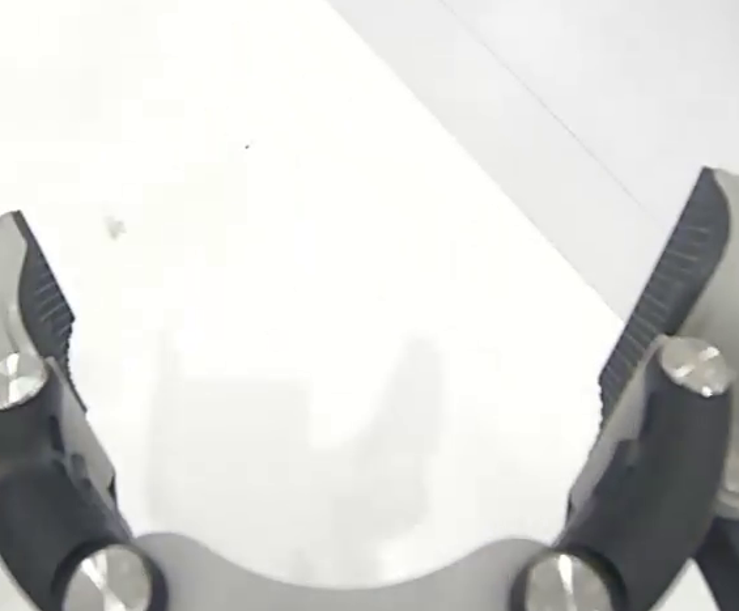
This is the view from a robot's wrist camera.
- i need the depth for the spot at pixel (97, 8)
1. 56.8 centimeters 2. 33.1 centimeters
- 2
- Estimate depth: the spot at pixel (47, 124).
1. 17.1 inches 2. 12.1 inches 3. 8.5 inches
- 2
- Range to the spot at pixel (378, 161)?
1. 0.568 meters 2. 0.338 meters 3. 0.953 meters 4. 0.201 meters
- 2
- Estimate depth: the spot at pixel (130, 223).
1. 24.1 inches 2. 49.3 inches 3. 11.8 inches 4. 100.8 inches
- 3
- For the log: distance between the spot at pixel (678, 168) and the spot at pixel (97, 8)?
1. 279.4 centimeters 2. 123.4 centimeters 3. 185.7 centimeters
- 2
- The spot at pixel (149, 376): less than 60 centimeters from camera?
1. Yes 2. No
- 1
